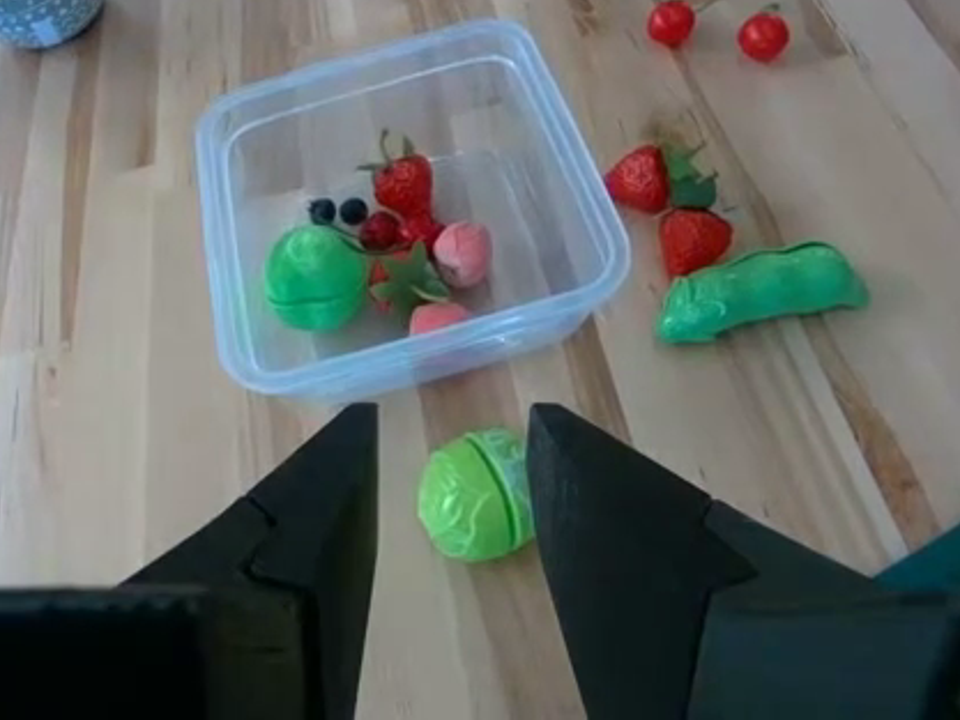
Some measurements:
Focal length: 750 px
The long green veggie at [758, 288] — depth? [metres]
0.324 metres
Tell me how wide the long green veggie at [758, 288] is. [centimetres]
3.0 centimetres
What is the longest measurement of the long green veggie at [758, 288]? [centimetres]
8.5 centimetres
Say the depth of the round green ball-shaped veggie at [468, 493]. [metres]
0.290 metres
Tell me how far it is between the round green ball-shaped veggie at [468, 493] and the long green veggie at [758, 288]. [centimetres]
15.6 centimetres
